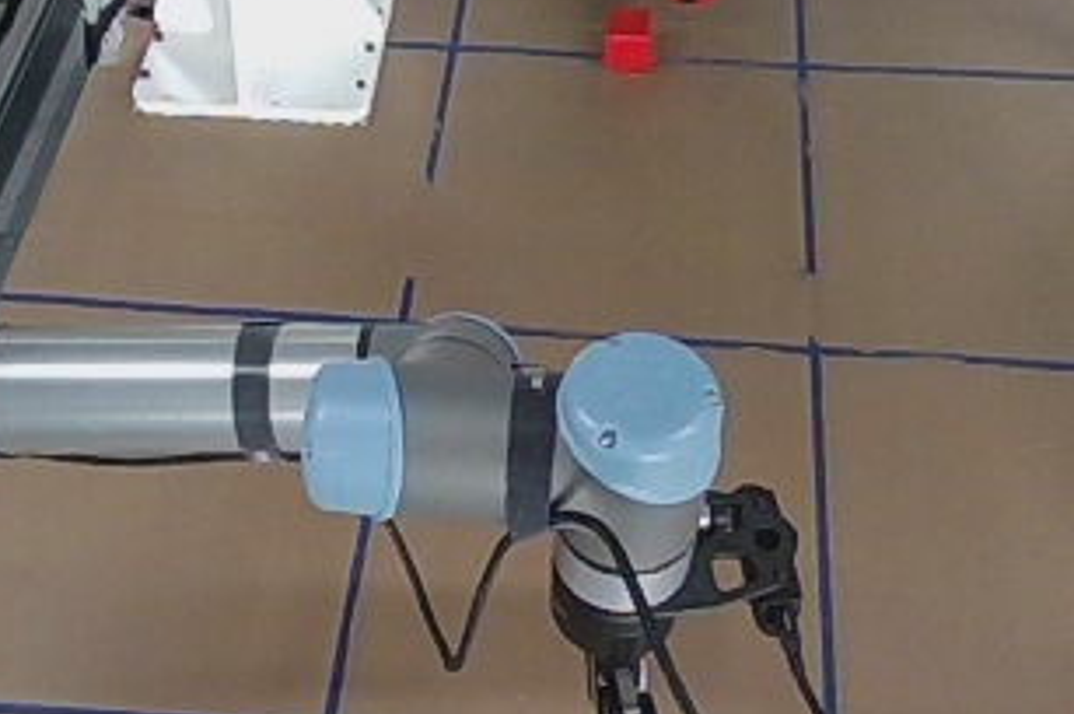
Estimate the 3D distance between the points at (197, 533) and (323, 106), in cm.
51.5
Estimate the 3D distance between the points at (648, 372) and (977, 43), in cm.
107.8
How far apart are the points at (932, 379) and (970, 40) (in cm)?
49.5
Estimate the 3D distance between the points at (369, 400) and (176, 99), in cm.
94.4
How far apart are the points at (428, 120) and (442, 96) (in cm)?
4.5
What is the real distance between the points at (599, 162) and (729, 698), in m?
0.603
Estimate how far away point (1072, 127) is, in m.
1.410
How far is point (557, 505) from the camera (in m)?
0.597
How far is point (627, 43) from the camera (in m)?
1.430
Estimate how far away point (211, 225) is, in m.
1.326
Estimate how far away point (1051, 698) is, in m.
1.040
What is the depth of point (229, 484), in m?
1.152
